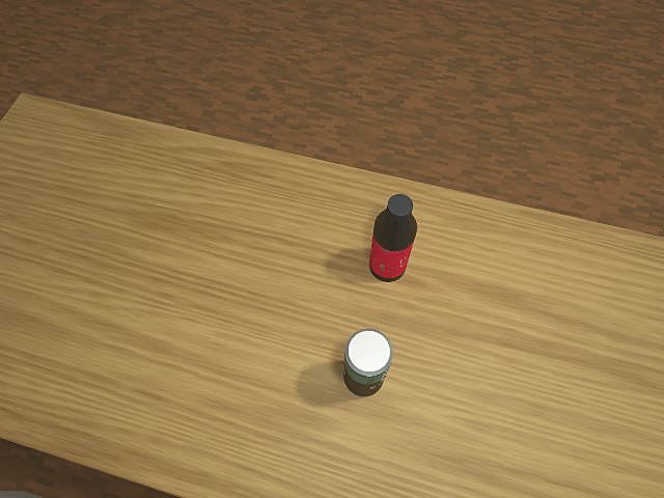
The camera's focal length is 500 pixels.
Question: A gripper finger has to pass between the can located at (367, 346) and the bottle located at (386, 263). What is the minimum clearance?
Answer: ~5 inches

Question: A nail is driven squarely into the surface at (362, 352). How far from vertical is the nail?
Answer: ~0°

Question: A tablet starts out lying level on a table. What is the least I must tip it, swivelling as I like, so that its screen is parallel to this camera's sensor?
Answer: ~26°

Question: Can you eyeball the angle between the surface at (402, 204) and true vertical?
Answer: ~90°

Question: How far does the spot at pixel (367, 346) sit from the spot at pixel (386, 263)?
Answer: ~6 inches

